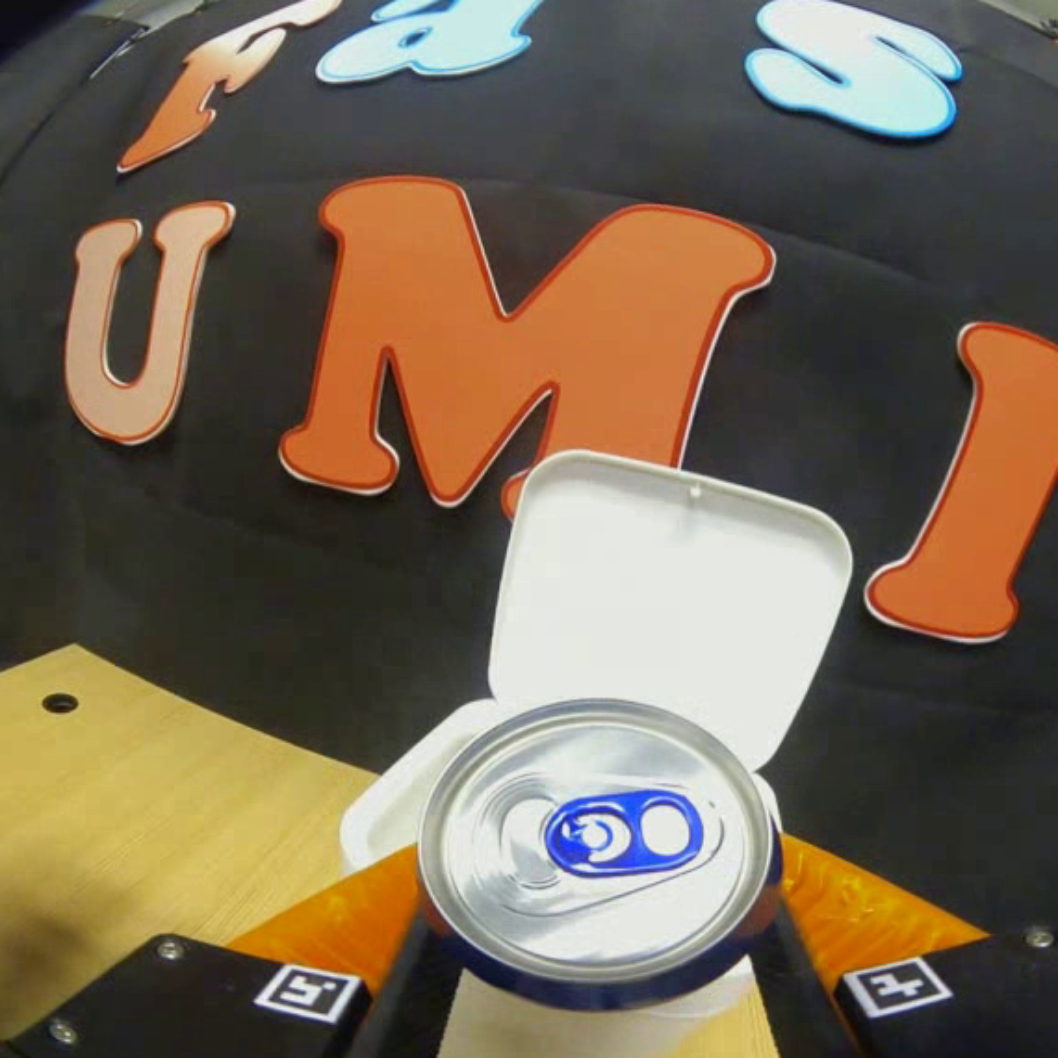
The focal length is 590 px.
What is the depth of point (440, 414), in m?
0.412
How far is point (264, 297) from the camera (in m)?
0.388
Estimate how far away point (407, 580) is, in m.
0.485
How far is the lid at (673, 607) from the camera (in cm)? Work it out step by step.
Physical size ≈ 18.8 cm
Opposite edges: (506, 563), (823, 648)
Size in pixels = √((823 - 506)² + (648 - 563)²) = 328 px
Depth = focal length · physical size / size in pixels = 590 · 18.8 / 328 = 33.8 cm
